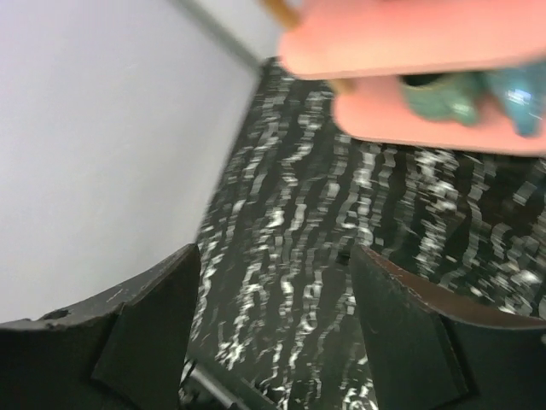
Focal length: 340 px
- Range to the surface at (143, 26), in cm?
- Approx. 69.4 cm.
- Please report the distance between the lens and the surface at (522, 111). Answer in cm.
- Approx. 32.3 cm.
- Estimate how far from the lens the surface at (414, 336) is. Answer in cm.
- Approx. 7.7 cm.
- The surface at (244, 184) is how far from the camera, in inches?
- Approx. 29.8 in.
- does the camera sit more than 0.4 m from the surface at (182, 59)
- Yes.
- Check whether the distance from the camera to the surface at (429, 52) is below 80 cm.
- Yes.
